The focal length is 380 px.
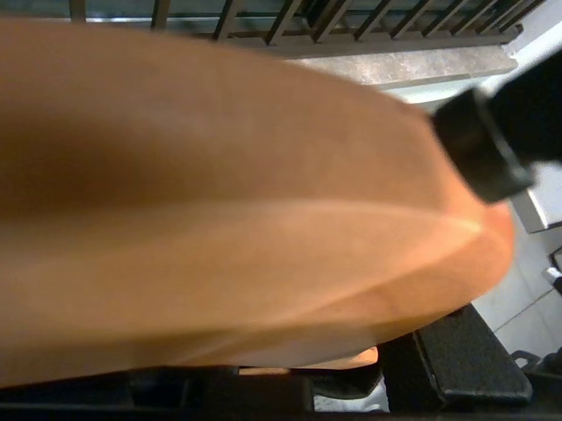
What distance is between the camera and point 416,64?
113.4 cm

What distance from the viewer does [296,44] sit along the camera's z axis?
0.883 m

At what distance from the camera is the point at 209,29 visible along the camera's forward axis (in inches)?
28.94

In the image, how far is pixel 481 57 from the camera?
127.3 cm

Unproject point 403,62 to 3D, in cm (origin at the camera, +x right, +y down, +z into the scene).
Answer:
(34.9, -42.4, 110.2)

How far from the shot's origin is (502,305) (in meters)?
1.389

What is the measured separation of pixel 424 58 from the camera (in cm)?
114.0

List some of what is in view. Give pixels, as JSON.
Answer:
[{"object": "blurred tan hanger", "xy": [177, 204]}]

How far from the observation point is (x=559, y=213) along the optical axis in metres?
1.413

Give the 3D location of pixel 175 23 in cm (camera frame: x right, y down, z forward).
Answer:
(-18.9, -33.7, 68.8)

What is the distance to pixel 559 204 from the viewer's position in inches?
55.10
